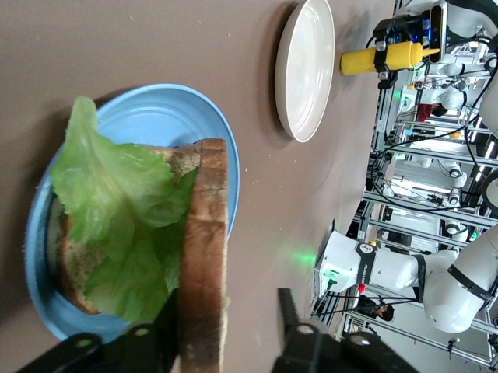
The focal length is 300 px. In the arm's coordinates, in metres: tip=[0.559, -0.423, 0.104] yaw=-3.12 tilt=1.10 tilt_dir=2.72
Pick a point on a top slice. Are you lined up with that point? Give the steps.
Top slice: at (203, 256)
Going straight down, the gripper lands at: (167, 274)
Error right in the image ~ -0.019 m, after correcting for the viewing angle (in raw pixels, the point is right of the landing spot)
Error up in the image ~ 0.047 m
Image right, in the arm's axes = (cos(yaw), sin(yaw)) = (cos(-3.12), sin(-3.12)) = (-1.000, -0.022)
Image up, in the arm's axes = (-sin(yaw), cos(yaw)) = (0.022, -1.000)
Move = error right * image right + error up * image up = -0.019 * (-1.000, -0.022) + 0.047 * (0.022, -1.000) = (0.020, -0.047) m
Goal = tip + move = (0.559, -0.423) + (0.020, -0.047) = (0.579, -0.470) m
Length of the move = sqrt(0.020**2 + (-0.047)**2) = 0.051 m
Lined up (within 0.02 m)? 0.051 >= 0.02, so no
